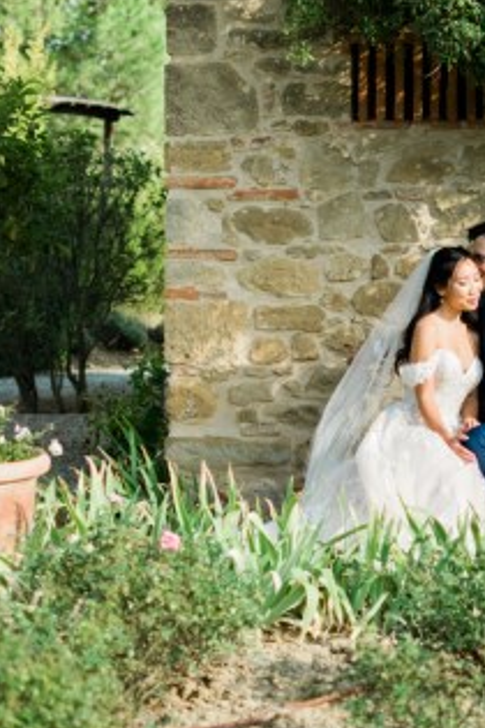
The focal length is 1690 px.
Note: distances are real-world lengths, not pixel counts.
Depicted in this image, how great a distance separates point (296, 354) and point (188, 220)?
0.73 meters

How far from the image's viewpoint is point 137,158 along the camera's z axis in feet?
40.2

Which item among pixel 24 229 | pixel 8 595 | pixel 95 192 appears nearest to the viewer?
pixel 8 595

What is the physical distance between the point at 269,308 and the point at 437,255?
86cm

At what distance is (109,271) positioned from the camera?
11.9 metres

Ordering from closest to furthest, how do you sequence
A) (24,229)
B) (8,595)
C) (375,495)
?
(8,595)
(375,495)
(24,229)

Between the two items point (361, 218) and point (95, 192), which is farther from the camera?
point (95, 192)

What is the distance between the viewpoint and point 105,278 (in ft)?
39.0

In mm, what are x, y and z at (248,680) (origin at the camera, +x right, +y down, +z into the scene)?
(18, 908, 4926)

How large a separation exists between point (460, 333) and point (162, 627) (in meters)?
2.65

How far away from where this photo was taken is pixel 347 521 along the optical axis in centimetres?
645

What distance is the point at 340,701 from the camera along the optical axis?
4683 mm

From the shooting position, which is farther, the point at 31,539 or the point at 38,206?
the point at 38,206

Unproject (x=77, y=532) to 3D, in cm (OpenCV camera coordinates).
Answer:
(-55, 56, 569)

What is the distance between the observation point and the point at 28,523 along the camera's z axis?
6236mm

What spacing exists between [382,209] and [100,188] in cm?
496

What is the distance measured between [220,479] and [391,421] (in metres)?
0.94

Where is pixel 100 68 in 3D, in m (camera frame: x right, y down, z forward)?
(-2.46, -5.12, 29.16)

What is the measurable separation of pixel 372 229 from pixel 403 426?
95 cm

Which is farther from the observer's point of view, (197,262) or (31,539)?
(197,262)

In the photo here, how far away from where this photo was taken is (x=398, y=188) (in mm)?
7113

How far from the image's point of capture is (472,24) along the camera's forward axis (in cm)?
640

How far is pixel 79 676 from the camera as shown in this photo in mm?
3853
